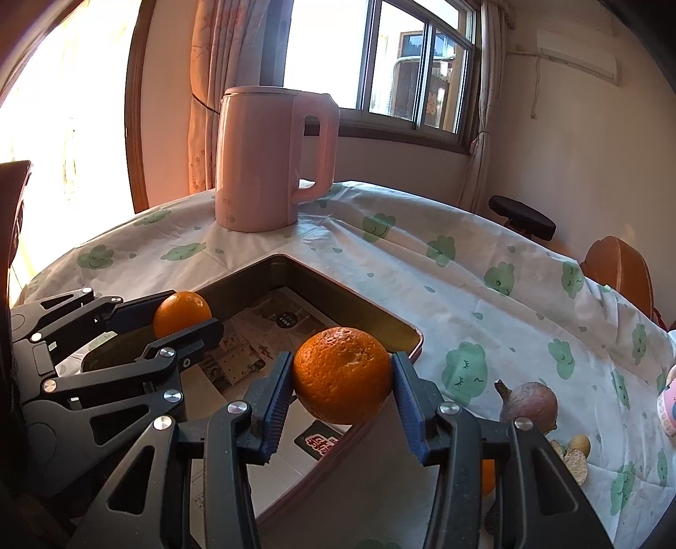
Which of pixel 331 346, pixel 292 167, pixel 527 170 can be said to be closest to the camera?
pixel 331 346

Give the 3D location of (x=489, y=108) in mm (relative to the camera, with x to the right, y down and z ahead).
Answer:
(1202, -1485, 1454)

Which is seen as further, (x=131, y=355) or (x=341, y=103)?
(x=341, y=103)

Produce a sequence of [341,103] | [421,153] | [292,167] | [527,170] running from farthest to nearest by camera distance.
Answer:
1. [527,170]
2. [421,153]
3. [341,103]
4. [292,167]

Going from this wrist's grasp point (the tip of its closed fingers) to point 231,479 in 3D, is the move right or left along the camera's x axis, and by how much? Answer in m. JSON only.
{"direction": "left", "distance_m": 0.027}

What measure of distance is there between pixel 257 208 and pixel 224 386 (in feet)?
0.862

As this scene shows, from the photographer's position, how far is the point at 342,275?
0.950 feet

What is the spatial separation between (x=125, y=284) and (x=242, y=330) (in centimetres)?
18.3

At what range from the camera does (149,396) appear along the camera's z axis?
7.2 centimetres

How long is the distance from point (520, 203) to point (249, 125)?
7.403ft

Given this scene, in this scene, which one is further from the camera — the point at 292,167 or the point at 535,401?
the point at 292,167

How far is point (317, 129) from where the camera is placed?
41.47 inches

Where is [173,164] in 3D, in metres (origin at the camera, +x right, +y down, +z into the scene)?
(-0.633, -0.480, 0.742)

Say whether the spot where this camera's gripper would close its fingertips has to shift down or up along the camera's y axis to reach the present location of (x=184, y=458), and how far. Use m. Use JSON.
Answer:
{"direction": "down", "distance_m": 0.017}

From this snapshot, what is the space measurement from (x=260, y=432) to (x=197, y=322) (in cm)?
9.0

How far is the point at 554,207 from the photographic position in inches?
62.65

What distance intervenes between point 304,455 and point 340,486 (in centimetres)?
2.9

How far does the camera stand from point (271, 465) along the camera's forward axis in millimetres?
125

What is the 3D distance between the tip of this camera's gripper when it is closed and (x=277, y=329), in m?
0.102

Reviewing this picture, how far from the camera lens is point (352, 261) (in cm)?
31.5

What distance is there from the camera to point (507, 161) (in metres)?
1.769

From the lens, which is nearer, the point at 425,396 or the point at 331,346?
the point at 425,396

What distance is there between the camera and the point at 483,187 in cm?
189.7

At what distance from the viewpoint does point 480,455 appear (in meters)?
0.052

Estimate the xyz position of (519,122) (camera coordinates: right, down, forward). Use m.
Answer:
(1.581, -1.489, 1.511)

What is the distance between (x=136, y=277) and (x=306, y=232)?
245 millimetres

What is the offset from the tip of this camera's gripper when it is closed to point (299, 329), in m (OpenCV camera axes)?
(-0.036, -0.004, 0.088)
